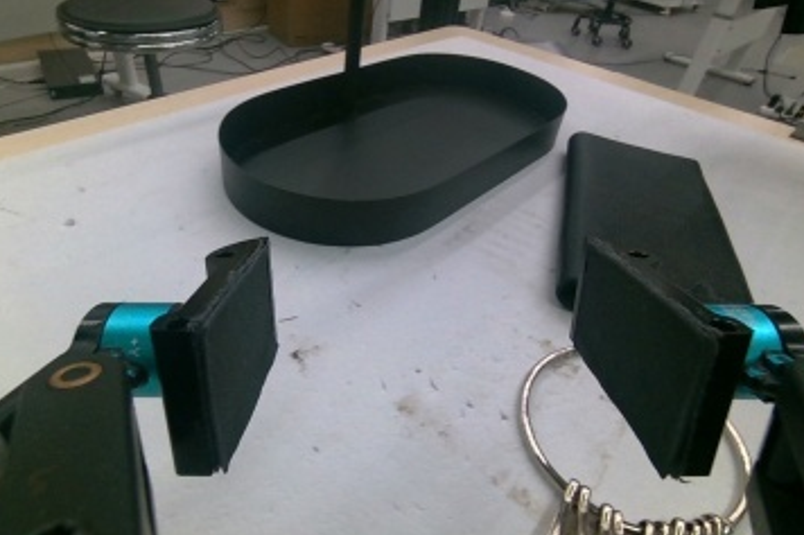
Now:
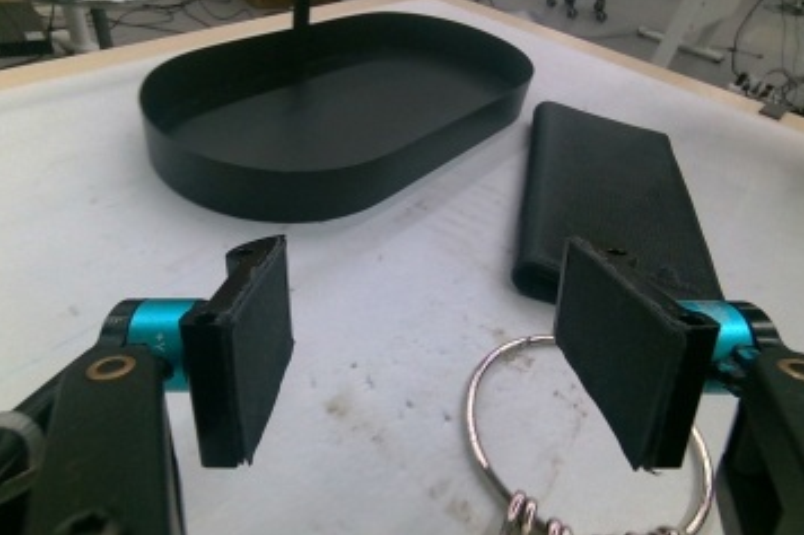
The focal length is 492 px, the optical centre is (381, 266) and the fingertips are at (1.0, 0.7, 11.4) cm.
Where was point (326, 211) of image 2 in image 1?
[383, 235]
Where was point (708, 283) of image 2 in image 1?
[742, 298]
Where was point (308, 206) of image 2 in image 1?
[367, 231]
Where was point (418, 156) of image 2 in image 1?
[465, 186]
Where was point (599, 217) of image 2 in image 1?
[635, 238]
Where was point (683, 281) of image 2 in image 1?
[717, 295]
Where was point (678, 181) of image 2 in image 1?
[710, 205]
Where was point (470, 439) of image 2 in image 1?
[526, 435]
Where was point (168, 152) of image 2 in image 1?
[241, 184]
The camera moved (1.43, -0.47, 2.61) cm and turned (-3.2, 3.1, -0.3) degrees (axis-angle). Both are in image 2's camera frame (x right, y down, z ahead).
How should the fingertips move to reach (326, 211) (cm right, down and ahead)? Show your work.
Same point in image 1: (383, 235)
Lens distortion: small
Corrected for the turn = (383, 235) rotated by (3.2, -3.1, 0.3) degrees = (357, 207)
Shift in x = 357 − 326 = 31 px
Pixels from centre = 357 − 381 = -24 px
Depth = (focal length × move right − pixels from centre × move ahead) ÷ shift = (492 × 1.43 − (-24) × 2.61) ÷ 31 = (703.56 − (-62.64)) ÷ 31 = 766.2 ÷ 31 = 24.7 cm
Right of the camera = (x − centre x) × depth ÷ focal length = (326 − 381) × 24.7 ÷ 492 = -2.8 cm
Down from the camera = (y − centre y) × depth ÷ focal length = (211 − 266) × 24.7 ÷ 492 = -2.8 cm
From the fingertips = (right, down, depth) − fingertips = (-2.8, -2.8, 24.7) − (1.0, 0.7, 11.4) = (-3.8, -3.5, 13.3) cm
Between the fingers? no
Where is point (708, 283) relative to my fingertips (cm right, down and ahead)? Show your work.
Same point in image 1: (742, 298)
Lens distortion: small
Corrected for the turn = (742, 298) rotated by (3.2, -3.1, 0.3) degrees = (702, 272)
Shift in y = 272 − 283 = -11 px
Pixels from centre = 272 − 266 = 6 px
Depth = (focal length × move down − pixels from centre × move ahead) ÷ shift = (492 × (-0.47) − 6 × 2.61) ÷ (-11) = (-231.24 − 15.66) ÷ (-11) = -246.9 ÷ (-11) = 22.4 cm
Right of the camera = (x − centre x) × depth ÷ focal length = (708 − 381) × 22.4 ÷ 492 = 14.9 cm
Down from the camera = (y − centre y) × depth ÷ focal length = (283 − 266) × 22.4 ÷ 492 = 0.8 cm
From the fingertips = (right, down, depth) − fingertips = (14.9, 0.8, 22.4) − (1.0, 0.7, 11.4) = (13.9, 0.1, 11.0) cm
Between the fingers? no
